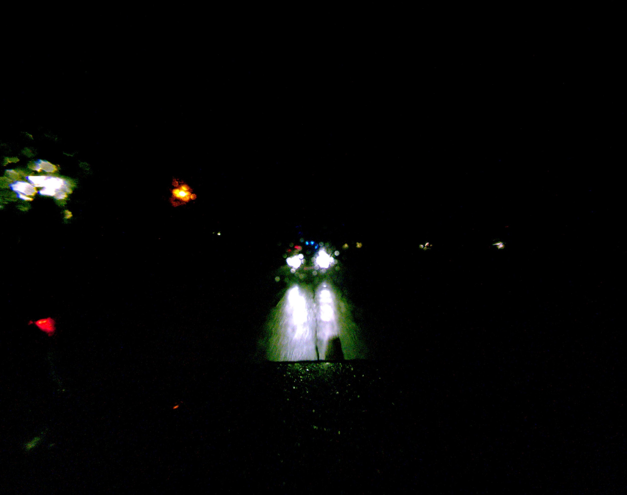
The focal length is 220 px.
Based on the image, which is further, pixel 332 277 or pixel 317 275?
pixel 317 275

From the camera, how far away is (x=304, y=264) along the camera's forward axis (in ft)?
36.7

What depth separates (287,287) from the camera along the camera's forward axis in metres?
9.59

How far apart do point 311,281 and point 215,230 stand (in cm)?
1877

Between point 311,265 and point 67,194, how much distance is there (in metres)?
47.3

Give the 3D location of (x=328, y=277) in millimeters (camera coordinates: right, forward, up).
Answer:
(767, 11913, -1475)

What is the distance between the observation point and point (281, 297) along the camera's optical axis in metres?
7.60

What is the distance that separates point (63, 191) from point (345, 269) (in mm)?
47015

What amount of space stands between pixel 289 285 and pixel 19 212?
4437cm

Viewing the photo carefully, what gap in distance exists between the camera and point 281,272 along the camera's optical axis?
590 inches

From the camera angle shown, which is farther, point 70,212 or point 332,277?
point 70,212

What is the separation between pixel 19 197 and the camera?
2998 cm

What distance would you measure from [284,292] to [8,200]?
152 ft

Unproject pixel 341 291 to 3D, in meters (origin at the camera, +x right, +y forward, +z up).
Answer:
(0.98, 8.10, -1.53)

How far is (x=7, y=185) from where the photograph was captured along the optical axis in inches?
1206

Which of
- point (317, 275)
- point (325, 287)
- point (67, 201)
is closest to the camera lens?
point (325, 287)

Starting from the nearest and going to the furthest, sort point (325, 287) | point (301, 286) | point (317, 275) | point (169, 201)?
point (325, 287) → point (301, 286) → point (317, 275) → point (169, 201)

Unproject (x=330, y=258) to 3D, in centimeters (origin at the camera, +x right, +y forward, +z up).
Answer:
(207, 2992, -122)

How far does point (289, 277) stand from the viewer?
12607 mm

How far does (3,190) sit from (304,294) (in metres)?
48.0

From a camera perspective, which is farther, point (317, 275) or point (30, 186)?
point (30, 186)

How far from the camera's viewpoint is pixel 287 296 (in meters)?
7.67

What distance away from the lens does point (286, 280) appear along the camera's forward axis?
1133cm
